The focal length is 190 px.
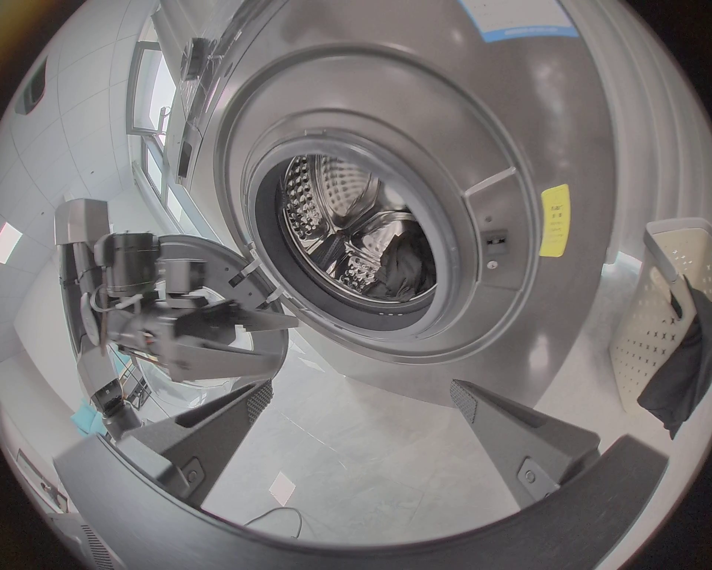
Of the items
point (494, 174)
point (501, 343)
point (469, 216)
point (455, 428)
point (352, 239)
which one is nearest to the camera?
point (494, 174)

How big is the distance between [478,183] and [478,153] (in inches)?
0.85

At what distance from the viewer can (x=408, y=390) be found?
447 millimetres

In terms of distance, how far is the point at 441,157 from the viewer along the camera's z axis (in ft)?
0.378

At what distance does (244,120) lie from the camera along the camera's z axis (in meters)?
0.153

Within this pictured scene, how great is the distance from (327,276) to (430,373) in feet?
0.952

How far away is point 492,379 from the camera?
0.818 feet

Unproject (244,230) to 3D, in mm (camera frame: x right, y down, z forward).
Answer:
(-205, -98, 314)

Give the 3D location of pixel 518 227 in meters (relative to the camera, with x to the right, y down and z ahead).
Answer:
(0.121, -0.042, 0.114)

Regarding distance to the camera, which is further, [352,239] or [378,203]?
[352,239]

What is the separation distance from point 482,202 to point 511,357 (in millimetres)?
207

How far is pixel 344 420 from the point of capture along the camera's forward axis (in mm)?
523

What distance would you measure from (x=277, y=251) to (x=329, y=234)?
10.79 inches

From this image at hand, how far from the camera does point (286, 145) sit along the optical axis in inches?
6.13

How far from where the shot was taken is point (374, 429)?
1.523 ft

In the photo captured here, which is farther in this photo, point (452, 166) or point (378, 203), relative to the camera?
point (378, 203)

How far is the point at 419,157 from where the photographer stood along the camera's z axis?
0.123m

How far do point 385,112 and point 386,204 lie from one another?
0.367 meters

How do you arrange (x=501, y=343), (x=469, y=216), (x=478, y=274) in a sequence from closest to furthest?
1. (x=469, y=216)
2. (x=478, y=274)
3. (x=501, y=343)

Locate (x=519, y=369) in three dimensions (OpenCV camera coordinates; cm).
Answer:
(22.6, 11.9, 20.5)

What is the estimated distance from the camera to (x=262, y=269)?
0.378m

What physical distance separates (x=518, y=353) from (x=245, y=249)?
19.24 inches

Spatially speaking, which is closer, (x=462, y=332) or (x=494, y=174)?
(x=494, y=174)
